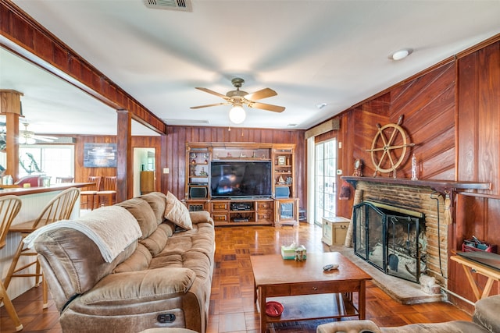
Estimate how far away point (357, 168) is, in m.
3.455
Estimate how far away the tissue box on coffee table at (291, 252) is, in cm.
212.5
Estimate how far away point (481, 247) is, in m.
1.888
